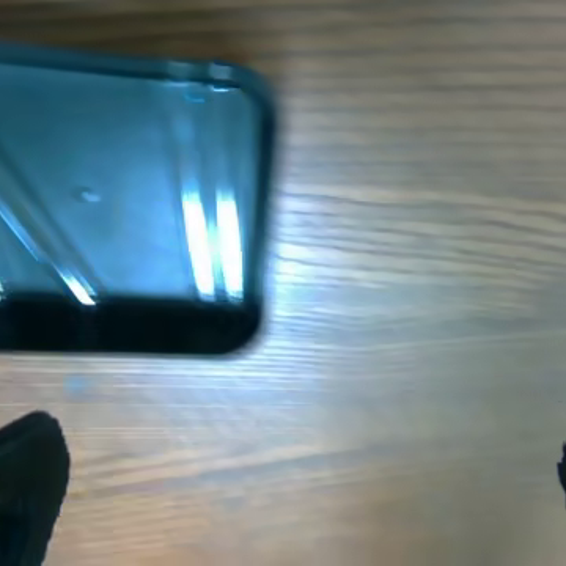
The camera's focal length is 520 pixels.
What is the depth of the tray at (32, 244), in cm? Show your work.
Physical size ≈ 14.4 cm
Opposite edges: (25, 349), (46, 50)
Apparent size = sqrt((46 - 25)^2 + (349 - 50)^2) = 300 px
Depth = focal length * physical size / apparent size = 520 * 14.4 / 300 = 25.0 cm
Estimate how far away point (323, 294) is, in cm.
29.1
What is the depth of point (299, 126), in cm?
25.5
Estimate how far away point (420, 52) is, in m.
0.251
